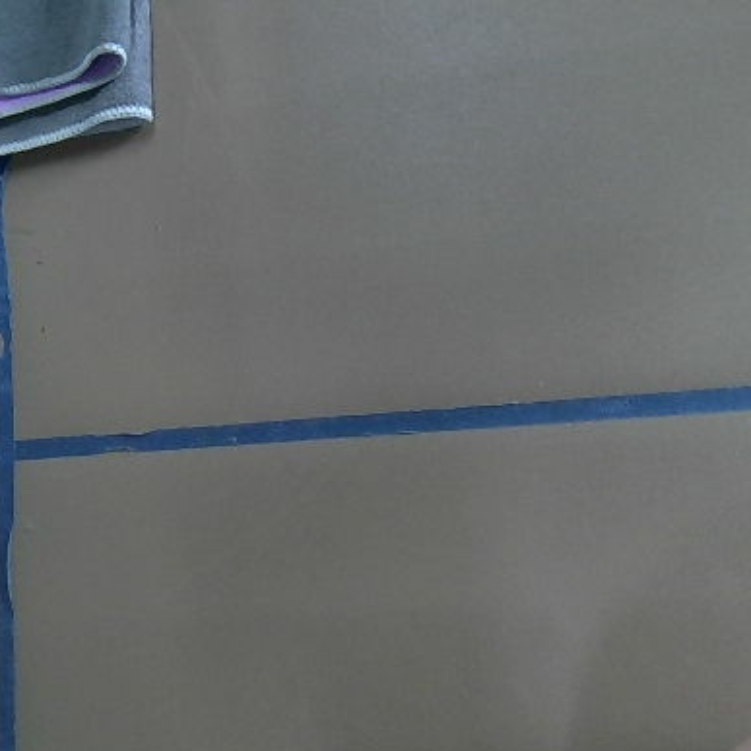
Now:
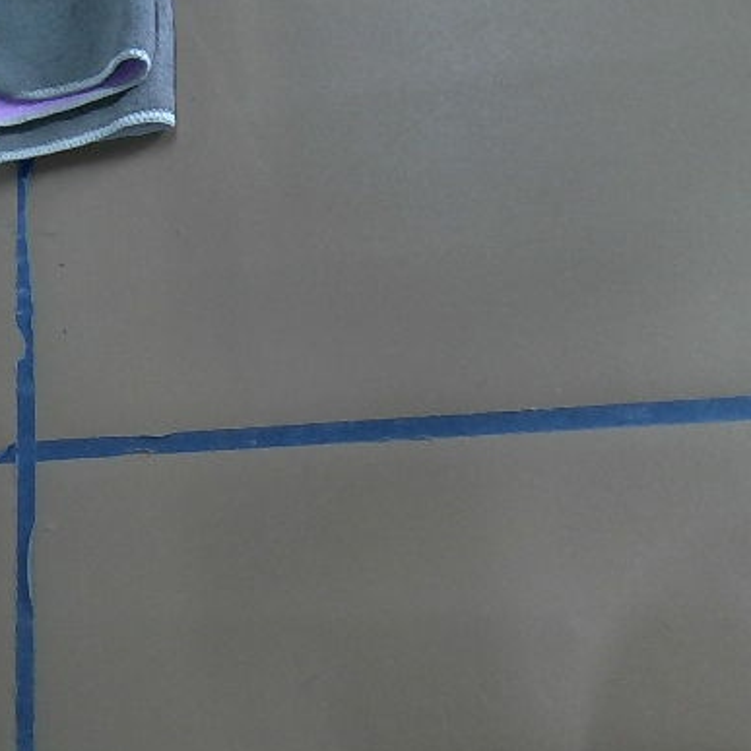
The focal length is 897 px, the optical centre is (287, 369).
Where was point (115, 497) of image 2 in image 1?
[95, 496]
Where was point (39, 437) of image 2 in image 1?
[18, 436]
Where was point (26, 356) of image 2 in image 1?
[4, 354]
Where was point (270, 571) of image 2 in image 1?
[252, 569]
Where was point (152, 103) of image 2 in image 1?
[129, 98]
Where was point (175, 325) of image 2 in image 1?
[154, 321]
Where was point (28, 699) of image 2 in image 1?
[9, 701]
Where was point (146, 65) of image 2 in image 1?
[122, 59]
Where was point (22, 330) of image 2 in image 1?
[0, 329]
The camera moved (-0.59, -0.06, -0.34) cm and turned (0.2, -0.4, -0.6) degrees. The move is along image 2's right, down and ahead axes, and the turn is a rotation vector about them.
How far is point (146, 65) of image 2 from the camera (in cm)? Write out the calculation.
Same point in image 1: (122, 59)
Lens distortion: small
Corrected for the turn = (122, 59) rotated by (-0.2, 0.4, 0.6) degrees = (132, 61)
Disparity in x = 132 - 146 = -14 px
Pixels from centre = 132 - 287 = -155 px
Depth = (focal length * move right - pixels from centre * move ahead) / disparity = (897 * (-0.59) - (-155) * (-0.34)) / (-14) = (-529.23 - 52.7) / (-14) = -581.93 / (-14) = 41.6 cm
